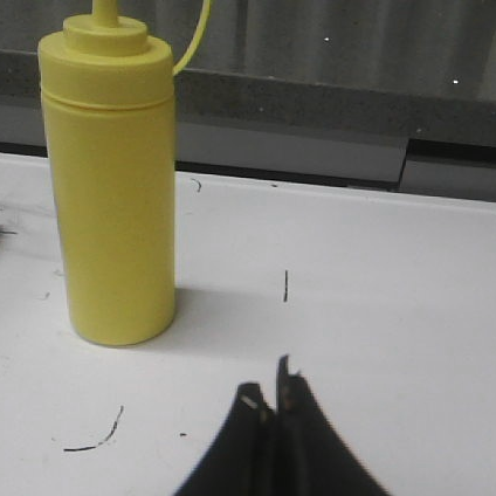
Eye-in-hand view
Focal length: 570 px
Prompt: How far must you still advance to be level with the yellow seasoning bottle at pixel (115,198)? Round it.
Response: approximately 17 cm

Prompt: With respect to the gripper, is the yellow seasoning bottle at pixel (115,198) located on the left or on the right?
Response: left

